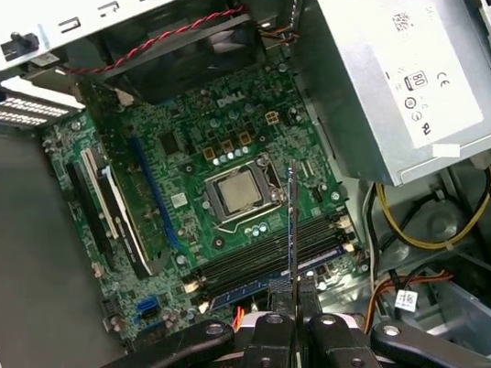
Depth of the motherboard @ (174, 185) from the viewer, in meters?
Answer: 0.342 m.
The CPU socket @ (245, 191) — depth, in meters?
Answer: 0.338 m.
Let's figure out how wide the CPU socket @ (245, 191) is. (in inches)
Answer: 2.6 in.
